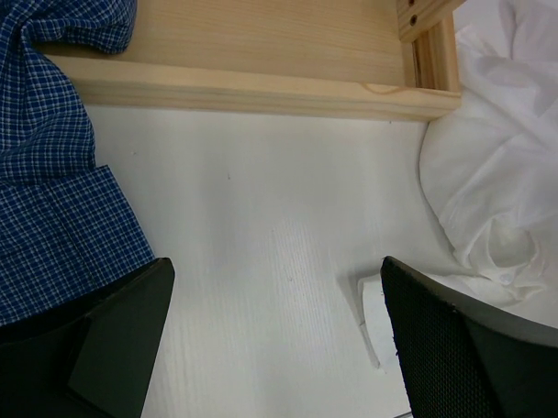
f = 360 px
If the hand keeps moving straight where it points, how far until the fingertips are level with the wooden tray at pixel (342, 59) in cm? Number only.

30.5

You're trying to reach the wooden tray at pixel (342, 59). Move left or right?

right

